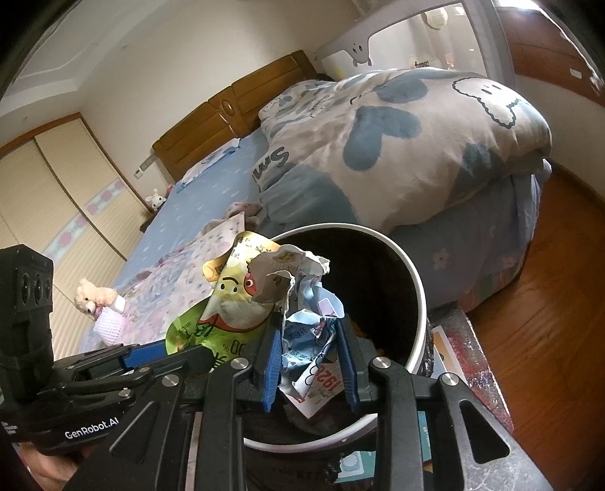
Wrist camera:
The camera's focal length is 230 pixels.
Check whether the crumpled wrapper at 306,329 lies at a greater depth than the surface at 324,215.

nope

What's the difference between how far the surface at 162,93 is and how far the surface at 429,293 is from the camera? Don't use digits.

forty-five inches

From the camera, how far is the surface at 223,329? Don't use digits.

six inches

State how much farther from the camera the surface at 423,75 is than the surface at 340,345. Don't use digits.

nine inches

